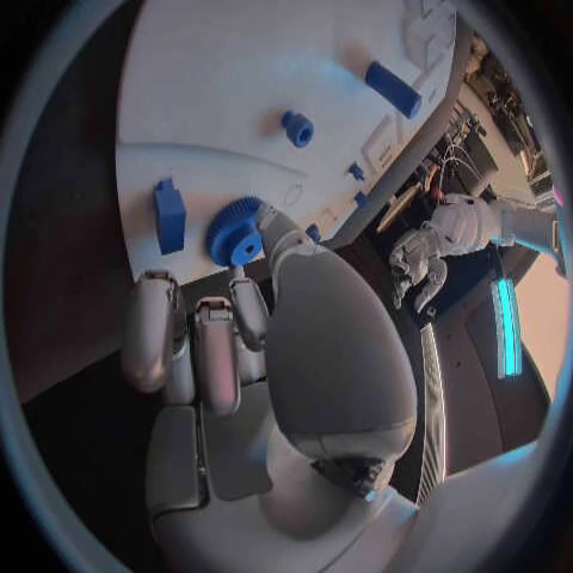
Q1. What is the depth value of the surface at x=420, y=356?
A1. 160.3cm.

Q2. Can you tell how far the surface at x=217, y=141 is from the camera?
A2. 6.4cm.

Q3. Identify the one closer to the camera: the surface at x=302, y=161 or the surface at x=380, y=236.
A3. The surface at x=302, y=161.

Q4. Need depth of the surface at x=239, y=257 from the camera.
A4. 13.1cm.

